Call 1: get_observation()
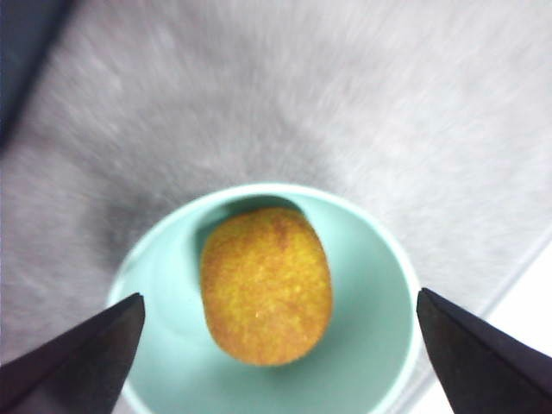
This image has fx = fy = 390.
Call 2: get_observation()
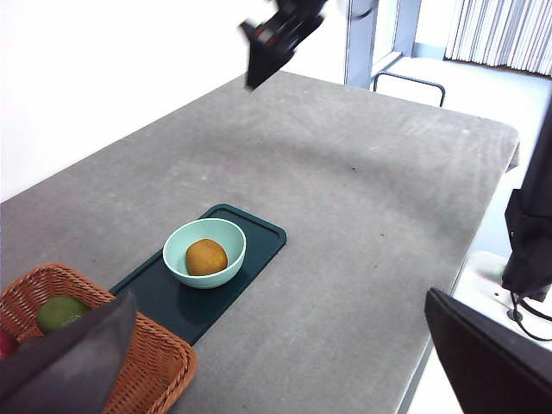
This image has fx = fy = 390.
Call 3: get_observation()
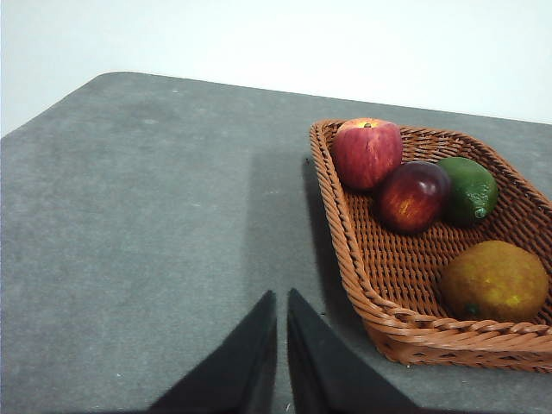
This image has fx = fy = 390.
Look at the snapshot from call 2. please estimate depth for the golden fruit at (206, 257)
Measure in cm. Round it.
Along the camera's viewing axis, the golden fruit at (206, 257) is 57cm out.

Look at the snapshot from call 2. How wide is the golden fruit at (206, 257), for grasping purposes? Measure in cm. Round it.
The golden fruit at (206, 257) is approximately 6cm in width.

